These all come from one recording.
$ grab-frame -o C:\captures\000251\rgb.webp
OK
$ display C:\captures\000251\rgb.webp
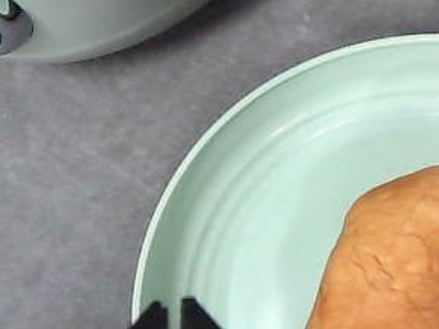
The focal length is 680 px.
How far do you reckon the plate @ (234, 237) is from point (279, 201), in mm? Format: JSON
{"answer_mm": 23}

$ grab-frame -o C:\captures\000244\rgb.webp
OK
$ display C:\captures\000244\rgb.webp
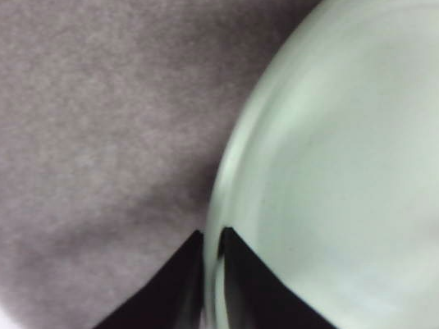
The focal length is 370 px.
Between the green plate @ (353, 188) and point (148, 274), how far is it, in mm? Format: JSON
{"answer_mm": 91}

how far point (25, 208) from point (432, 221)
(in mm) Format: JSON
{"answer_mm": 167}

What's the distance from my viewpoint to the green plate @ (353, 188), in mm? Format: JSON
{"answer_mm": 153}

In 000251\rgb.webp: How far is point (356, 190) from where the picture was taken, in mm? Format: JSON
{"answer_mm": 269}

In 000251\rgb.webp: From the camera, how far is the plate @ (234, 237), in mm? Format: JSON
{"answer_mm": 277}

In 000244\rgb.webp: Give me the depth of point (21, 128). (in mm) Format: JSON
{"answer_mm": 127}

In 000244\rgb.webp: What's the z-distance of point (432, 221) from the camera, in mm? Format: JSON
{"answer_mm": 166}

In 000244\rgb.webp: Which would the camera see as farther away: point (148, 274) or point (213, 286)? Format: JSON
{"answer": "point (148, 274)"}

